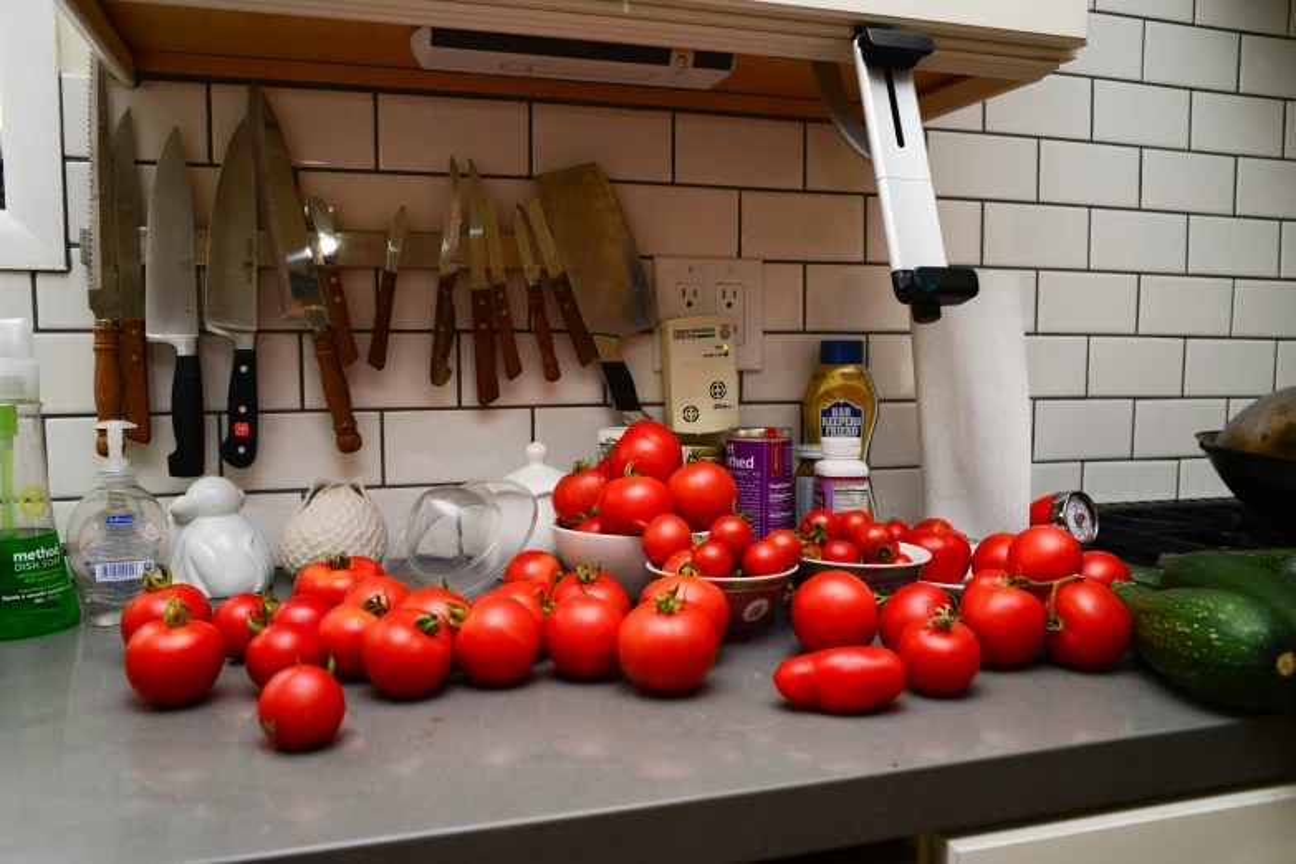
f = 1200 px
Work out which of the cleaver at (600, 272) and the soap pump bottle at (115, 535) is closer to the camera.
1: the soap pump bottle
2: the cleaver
1

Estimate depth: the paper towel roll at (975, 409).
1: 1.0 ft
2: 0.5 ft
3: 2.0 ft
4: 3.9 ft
4

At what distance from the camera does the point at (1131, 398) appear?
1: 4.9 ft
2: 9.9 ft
1

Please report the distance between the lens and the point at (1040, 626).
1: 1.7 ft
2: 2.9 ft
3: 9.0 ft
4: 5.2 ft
2

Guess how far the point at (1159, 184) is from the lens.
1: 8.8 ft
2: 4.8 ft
2

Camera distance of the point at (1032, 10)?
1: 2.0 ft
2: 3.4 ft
2

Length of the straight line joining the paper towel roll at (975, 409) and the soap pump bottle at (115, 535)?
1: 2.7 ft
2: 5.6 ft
1

